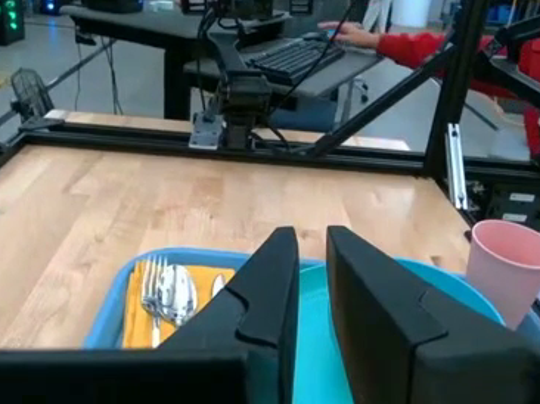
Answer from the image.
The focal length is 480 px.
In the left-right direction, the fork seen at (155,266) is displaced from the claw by 12.4 cm left.
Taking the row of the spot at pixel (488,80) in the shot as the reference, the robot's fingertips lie below it.
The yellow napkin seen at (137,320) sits 38.7 cm from the gripper's fingertips.
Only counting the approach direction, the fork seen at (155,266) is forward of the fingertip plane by 34.0 cm.
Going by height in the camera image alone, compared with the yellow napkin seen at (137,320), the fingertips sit higher.
